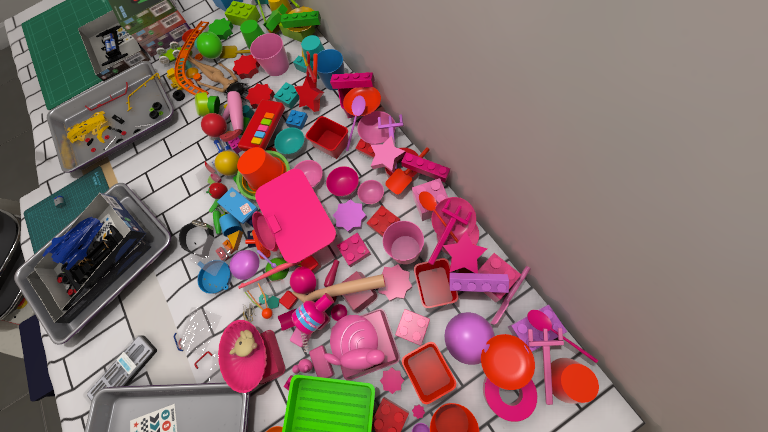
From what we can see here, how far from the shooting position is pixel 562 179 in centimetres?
43.0

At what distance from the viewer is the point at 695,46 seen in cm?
22.6

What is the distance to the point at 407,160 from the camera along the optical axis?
0.760 metres

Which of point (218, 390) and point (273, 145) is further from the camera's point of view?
point (273, 145)

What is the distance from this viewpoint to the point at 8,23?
3.945ft

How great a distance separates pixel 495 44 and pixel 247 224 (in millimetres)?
653

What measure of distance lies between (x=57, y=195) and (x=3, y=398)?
93.2 centimetres

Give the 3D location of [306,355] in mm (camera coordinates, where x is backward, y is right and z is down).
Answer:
(-703, -155, 280)

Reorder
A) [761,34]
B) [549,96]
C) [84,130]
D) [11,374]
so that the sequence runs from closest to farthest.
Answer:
[761,34]
[549,96]
[84,130]
[11,374]

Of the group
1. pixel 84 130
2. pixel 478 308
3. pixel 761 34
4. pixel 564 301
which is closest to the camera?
pixel 761 34

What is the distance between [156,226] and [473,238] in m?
0.739

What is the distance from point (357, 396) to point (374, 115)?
61.3 cm

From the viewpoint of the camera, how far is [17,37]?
1.170m

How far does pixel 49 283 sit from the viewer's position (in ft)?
2.598

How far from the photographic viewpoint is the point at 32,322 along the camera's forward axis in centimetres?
104.8

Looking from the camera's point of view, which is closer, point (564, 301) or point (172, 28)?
point (564, 301)

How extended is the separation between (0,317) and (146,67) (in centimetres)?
89.2

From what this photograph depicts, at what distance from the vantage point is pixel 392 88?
2.566ft

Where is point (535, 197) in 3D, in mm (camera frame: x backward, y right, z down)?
(-511, 220, -27)

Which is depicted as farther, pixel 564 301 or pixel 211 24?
pixel 211 24

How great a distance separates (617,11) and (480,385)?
0.606 metres

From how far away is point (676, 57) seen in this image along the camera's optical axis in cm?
24.0

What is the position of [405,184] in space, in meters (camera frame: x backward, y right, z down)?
(-0.777, 0.048, -0.070)
